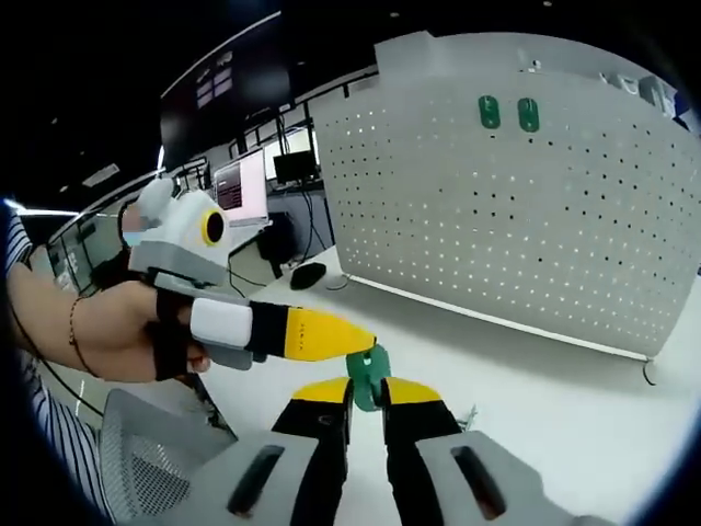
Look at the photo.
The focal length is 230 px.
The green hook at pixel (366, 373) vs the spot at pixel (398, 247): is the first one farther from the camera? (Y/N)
N.
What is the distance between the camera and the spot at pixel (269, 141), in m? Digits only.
4.478
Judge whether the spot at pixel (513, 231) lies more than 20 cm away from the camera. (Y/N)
Y.
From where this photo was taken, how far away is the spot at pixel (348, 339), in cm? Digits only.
11.5
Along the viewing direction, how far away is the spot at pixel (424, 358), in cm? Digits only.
30.1
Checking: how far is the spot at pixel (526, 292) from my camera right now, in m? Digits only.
0.277
